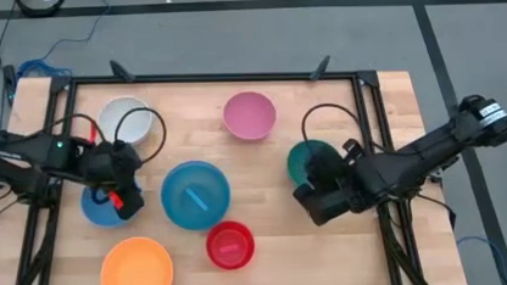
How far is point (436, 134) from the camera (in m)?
0.67
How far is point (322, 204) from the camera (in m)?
0.72
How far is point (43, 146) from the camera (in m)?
0.70
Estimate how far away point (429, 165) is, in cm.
83.5
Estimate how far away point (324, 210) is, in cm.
72.5
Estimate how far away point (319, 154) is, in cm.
80.9
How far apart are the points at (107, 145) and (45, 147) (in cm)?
19.7
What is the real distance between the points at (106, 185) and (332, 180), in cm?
46.7
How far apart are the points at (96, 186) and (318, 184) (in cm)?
47.5
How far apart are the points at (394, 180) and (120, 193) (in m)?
0.54
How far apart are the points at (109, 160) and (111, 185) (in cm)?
13.3
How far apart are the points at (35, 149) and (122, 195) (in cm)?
20.6
